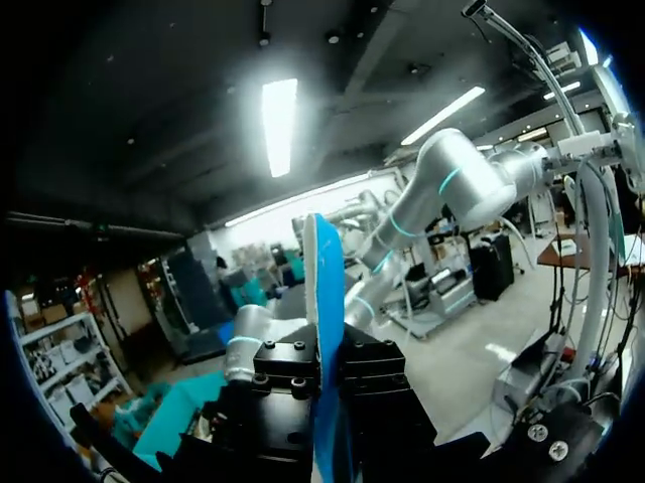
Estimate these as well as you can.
The z-distance from the camera to the point at x=209, y=273 is 1.6 m.
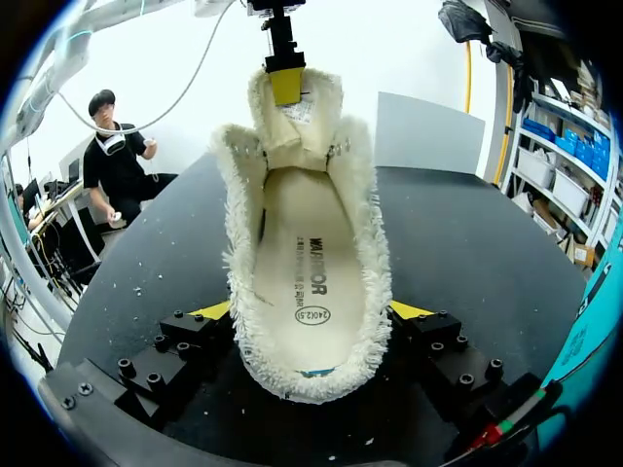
The z-distance from the camera to the point at x=393, y=204 is 0.2 m.
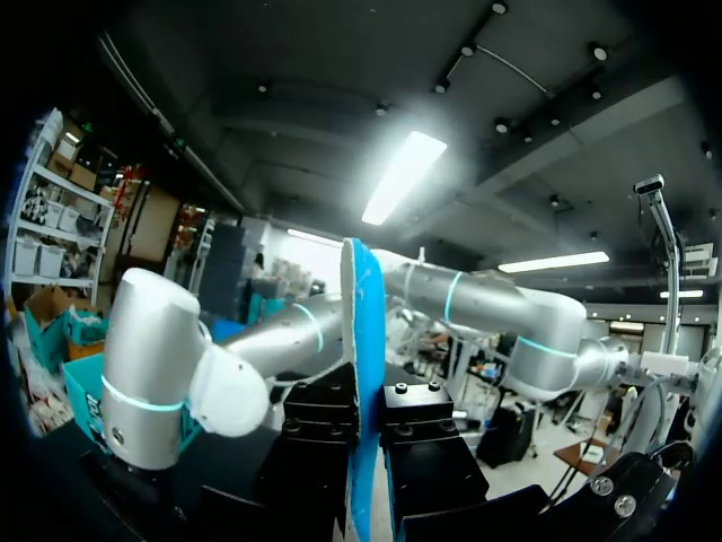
The z-distance from the camera to the point at x=241, y=245 is 1.6 m.
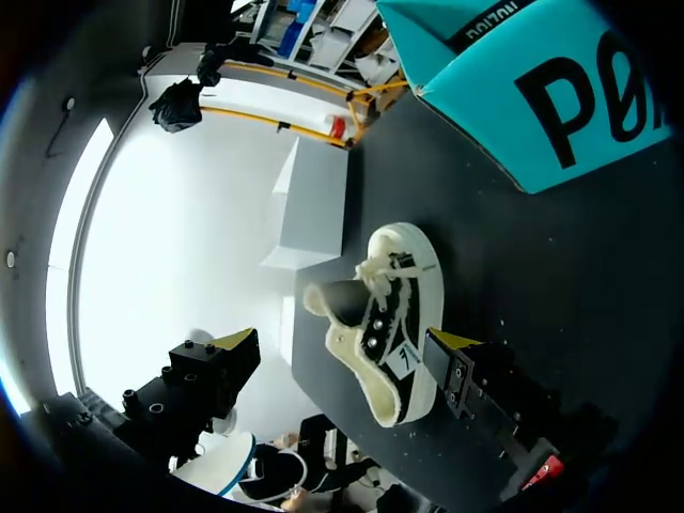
The z-distance from the camera to the white box near x=312, y=204 is 0.5 m.
